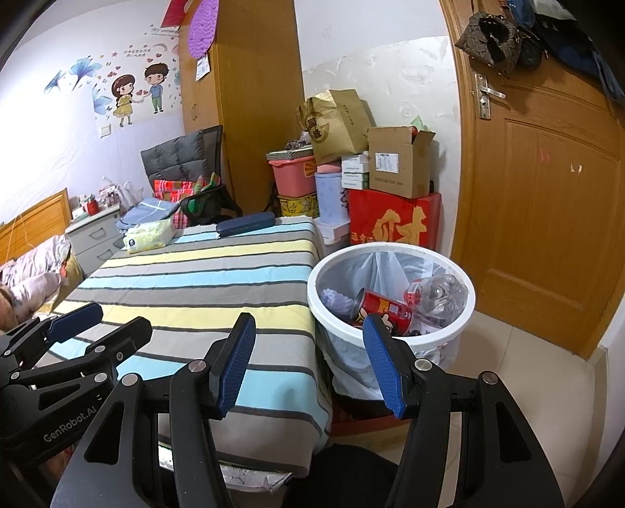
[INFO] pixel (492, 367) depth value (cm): 61.9
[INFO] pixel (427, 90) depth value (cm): 70.0
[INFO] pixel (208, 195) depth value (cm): 92.9
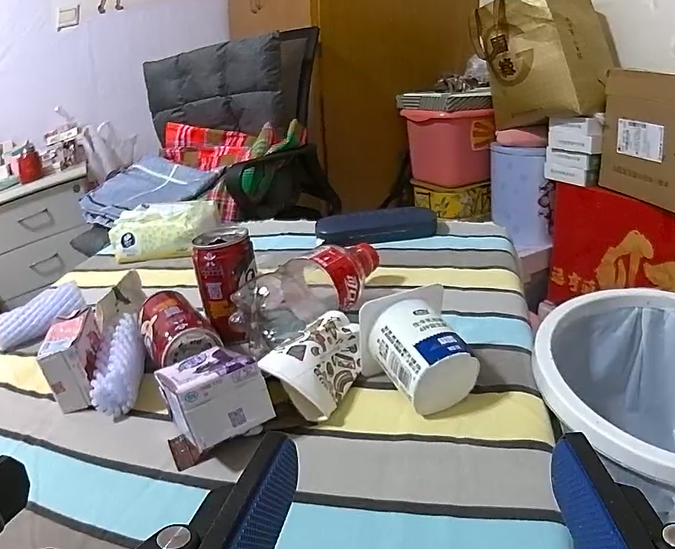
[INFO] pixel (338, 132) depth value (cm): 120.8
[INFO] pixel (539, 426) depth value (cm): 24.8
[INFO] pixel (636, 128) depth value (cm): 77.1
